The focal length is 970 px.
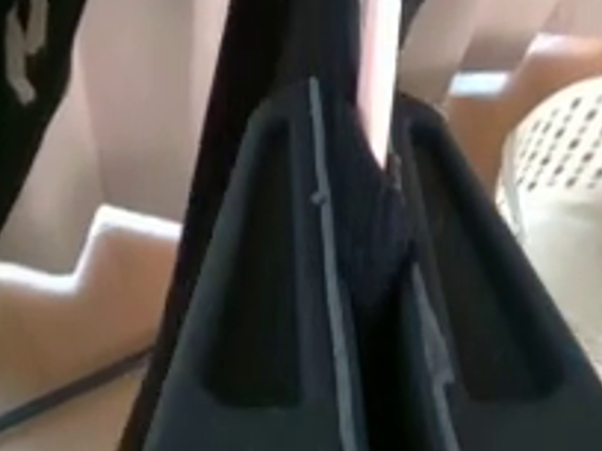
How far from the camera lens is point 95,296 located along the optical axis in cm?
133.9

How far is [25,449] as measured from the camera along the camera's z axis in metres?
1.237

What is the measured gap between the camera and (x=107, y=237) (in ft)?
4.542

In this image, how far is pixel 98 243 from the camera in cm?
137.8

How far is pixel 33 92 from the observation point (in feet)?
1.832

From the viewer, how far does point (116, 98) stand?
3.460 ft

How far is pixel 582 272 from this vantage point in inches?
54.85

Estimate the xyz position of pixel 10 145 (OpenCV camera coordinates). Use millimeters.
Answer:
(-179, -50, 581)

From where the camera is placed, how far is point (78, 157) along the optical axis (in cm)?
115.6

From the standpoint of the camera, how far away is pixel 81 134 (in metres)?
1.116

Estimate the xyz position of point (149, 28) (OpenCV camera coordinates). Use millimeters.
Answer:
(-150, -196, 930)

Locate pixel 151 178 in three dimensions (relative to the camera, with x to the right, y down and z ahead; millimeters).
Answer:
(-195, -64, 1247)
